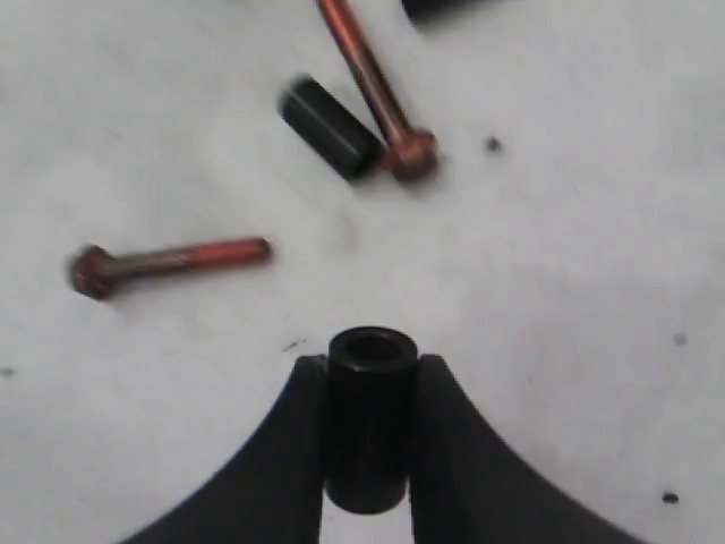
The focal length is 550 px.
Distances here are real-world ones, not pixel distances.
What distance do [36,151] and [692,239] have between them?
0.813ft

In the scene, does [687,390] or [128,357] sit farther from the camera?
[128,357]

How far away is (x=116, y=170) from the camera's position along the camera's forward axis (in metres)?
0.223

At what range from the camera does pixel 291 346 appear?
0.200 m

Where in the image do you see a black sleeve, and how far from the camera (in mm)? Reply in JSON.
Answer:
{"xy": [368, 436], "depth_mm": 101}

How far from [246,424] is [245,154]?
99 millimetres

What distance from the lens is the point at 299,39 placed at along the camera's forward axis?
20.9 centimetres

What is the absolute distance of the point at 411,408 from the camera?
0.320 ft

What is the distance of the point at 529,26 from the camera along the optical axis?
0.628 feet

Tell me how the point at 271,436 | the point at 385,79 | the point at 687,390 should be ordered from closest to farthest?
the point at 271,436, the point at 687,390, the point at 385,79

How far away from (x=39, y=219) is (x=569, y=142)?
207mm

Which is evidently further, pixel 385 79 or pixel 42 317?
pixel 42 317

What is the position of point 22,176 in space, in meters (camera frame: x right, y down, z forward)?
(-0.144, -0.030, 0.232)

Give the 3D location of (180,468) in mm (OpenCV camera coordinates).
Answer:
(-69, 81, 205)

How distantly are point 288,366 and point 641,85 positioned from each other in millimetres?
153

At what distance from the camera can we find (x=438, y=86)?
0.646 feet

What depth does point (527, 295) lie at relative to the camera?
0.184m

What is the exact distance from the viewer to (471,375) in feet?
0.609
